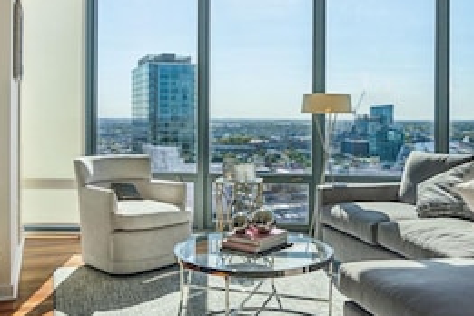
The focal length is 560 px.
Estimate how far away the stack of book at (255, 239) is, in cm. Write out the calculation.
Edge pixels: (221, 242), (289, 240)
Physical size ~ 37.3 cm
Size in the image = sqrt((289 - 221)**2 + (242 - 240)**2) = 68 px
Depth = focal length * physical size / size in the image = 560 * 37.3 / 68 = 307.2 cm
